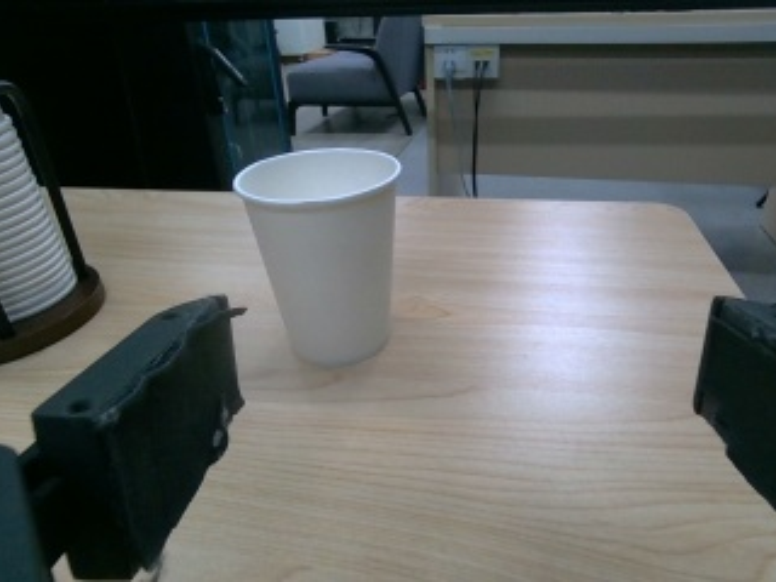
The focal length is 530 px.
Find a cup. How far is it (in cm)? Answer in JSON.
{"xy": [323, 253], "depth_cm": 22.5}
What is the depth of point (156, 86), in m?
1.324
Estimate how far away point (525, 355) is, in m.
0.266
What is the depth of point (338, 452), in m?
0.215
